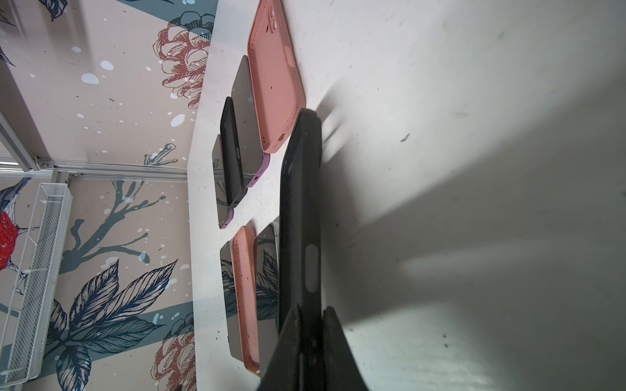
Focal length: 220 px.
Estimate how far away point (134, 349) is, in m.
0.635
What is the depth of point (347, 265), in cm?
13.8
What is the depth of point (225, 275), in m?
0.342
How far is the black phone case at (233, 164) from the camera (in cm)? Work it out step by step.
Physical size ≈ 15.1 cm
Endpoints: (228, 96), (237, 204)
Apparent size = √((237 - 228)² + (204 - 96)²) = 108 px
Distance = focal length · physical size / apparent size = 220 · 15.1 / 108 = 30.8 cm
